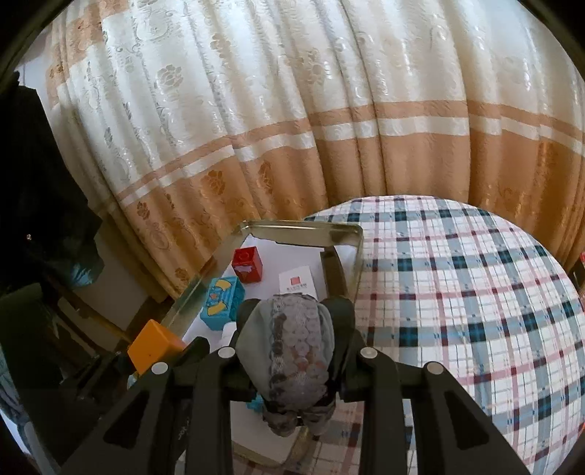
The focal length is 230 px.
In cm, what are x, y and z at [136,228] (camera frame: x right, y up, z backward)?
(-66.6, 9.6, -77.3)

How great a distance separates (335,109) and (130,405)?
1.542 ft

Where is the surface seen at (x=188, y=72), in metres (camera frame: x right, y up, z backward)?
(-0.276, 0.462, -0.391)

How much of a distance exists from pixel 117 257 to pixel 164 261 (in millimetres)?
440

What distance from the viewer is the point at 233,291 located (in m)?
0.261

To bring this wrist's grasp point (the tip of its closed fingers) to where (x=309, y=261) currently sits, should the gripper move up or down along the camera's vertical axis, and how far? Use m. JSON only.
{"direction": "up", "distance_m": 0.023}

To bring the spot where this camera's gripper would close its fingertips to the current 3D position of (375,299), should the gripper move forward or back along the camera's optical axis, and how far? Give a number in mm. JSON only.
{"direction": "forward", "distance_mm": 123}

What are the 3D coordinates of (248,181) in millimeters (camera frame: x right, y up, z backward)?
(-107, 163, -493)

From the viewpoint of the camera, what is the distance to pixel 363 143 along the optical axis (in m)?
0.387

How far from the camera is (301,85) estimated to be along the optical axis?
13.83 inches

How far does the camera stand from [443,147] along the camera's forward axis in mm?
316

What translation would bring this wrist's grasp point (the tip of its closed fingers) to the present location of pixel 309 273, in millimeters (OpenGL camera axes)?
(16, 11, -136)

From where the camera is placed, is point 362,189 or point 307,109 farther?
point 362,189

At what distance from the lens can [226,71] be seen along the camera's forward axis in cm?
33.6

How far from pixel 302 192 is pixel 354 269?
0.343 m

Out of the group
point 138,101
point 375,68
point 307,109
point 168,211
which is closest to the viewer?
point 375,68

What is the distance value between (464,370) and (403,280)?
0.139 metres

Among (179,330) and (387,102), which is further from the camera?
(387,102)

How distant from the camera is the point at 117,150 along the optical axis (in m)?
0.565

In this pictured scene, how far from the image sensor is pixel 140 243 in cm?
86.5

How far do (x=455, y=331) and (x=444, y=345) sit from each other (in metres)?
0.022

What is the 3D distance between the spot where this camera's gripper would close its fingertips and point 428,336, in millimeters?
162

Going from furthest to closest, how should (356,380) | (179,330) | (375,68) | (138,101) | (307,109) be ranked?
(138,101) → (307,109) → (375,68) → (179,330) → (356,380)

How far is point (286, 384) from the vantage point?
6.4cm

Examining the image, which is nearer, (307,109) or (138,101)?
(307,109)

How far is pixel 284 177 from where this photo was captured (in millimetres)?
532

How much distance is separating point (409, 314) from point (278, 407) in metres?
0.207
